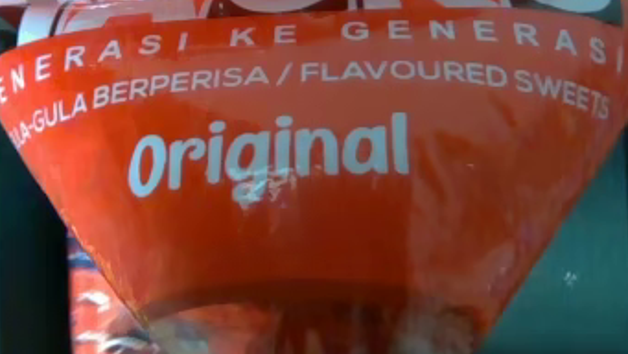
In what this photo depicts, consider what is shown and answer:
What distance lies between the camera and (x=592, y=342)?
19.8cm

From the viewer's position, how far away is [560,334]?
201 mm

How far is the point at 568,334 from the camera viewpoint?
0.20 meters

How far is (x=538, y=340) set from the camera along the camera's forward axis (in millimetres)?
203

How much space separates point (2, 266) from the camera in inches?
7.44

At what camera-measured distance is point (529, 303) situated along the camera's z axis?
204 mm

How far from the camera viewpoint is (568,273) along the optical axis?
0.20 m

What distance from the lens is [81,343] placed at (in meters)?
0.21
